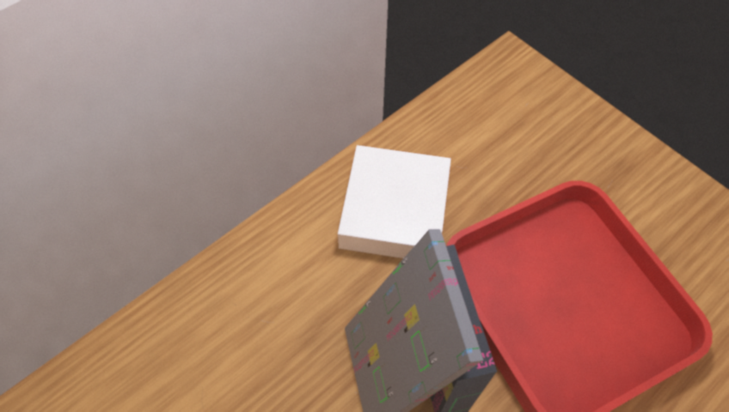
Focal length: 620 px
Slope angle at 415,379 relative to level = 69 deg
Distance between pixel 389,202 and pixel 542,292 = 20 centimetres
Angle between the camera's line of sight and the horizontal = 60 deg
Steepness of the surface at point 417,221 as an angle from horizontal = 0 deg
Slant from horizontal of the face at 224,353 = 0 deg
